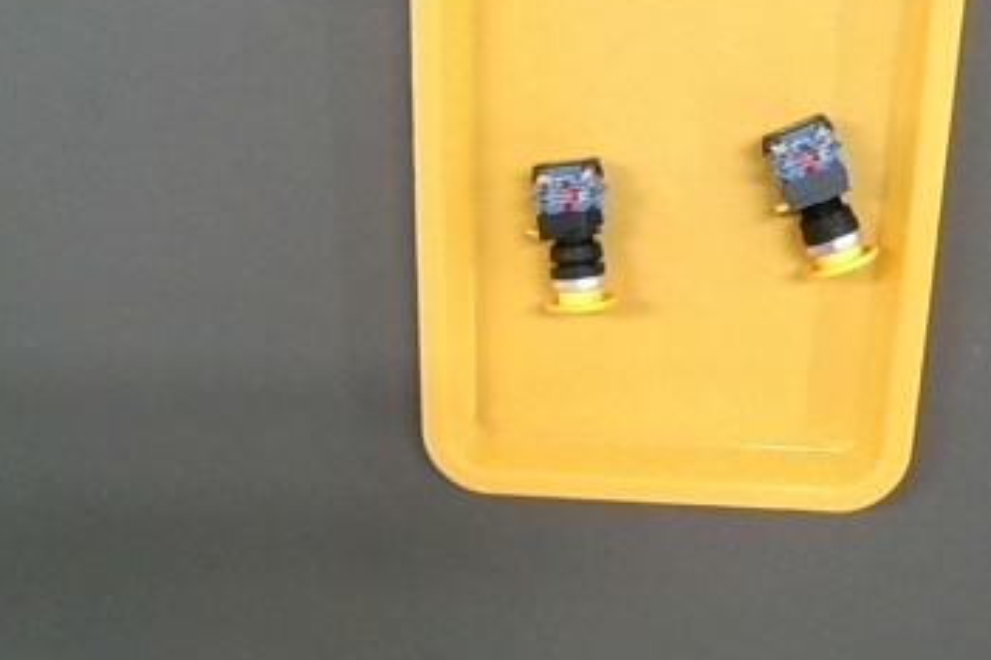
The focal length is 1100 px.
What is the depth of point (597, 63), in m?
0.564
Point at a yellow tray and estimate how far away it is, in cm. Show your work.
Pixel: (631, 4)
Edge pixels: (417, 170), (942, 180)
Span in the image = sqrt((942 - 417)^2 + (180 - 170)^2) = 525 px
Real span: about 26.5 cm
Distance from the camera = focal length * real span / span in the image = 1100 * 26.5 / 525 = 55.5 cm
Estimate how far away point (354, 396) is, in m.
0.633
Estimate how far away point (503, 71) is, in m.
0.569
